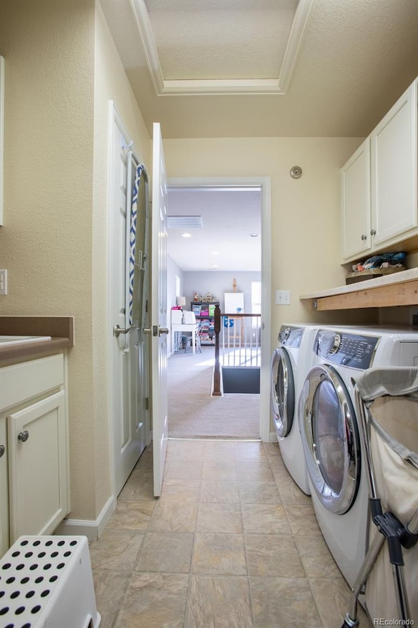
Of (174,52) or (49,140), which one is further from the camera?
(174,52)

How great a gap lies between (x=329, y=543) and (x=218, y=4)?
2379mm

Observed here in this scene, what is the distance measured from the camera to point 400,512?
633 millimetres

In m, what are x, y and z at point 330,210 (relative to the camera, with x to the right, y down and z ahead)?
(0.94, -0.80, 2.12)

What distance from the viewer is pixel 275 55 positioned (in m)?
1.50

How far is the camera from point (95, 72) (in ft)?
3.91

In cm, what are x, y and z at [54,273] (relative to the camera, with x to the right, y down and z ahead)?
(-67, -18, 119)

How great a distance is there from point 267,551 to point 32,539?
0.89 metres

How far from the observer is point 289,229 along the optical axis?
213 cm

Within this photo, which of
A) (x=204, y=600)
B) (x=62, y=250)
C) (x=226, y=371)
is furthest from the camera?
(x=226, y=371)

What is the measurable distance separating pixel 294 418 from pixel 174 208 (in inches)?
122

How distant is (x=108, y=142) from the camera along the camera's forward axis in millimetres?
1312

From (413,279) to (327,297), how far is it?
83 cm

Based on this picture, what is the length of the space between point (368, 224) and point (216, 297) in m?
7.75

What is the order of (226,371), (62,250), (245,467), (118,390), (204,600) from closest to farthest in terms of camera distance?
(204,600) → (62,250) → (118,390) → (245,467) → (226,371)

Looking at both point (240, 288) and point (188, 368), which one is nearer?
point (188, 368)

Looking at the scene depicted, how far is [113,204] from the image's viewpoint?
138cm

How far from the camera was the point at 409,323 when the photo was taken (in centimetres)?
186

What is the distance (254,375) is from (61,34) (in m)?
4.07

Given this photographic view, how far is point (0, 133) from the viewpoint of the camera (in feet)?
3.90

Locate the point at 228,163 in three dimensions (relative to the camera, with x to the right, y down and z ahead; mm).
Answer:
(150, -1167, 2135)

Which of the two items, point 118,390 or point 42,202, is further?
point 118,390

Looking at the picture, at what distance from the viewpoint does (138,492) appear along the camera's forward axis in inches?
59.9
